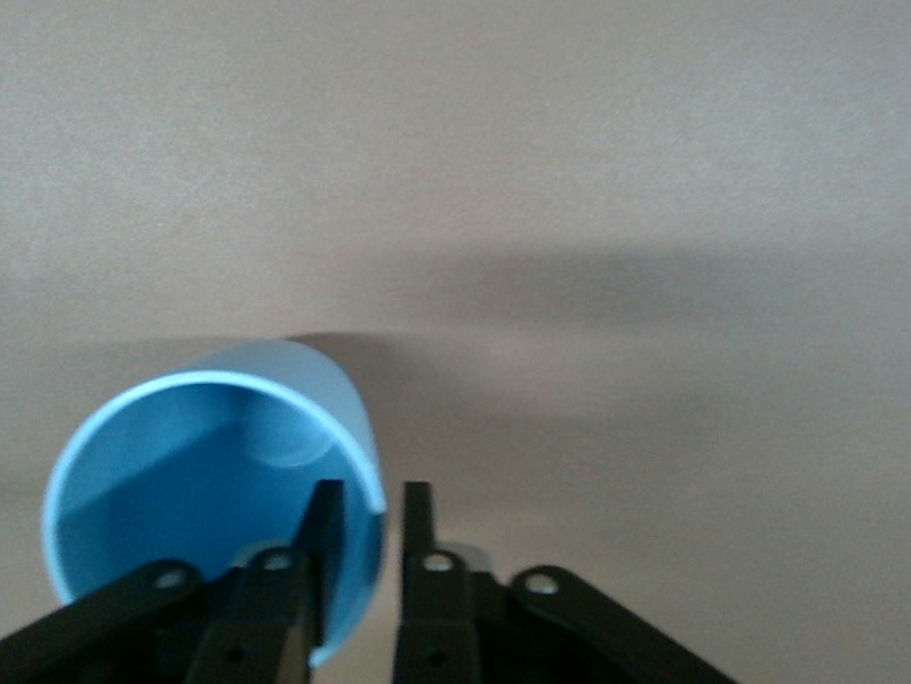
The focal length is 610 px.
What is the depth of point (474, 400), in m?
0.247
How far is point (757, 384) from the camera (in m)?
0.253
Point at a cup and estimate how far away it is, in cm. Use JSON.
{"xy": [196, 466], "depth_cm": 20.5}
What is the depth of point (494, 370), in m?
0.245
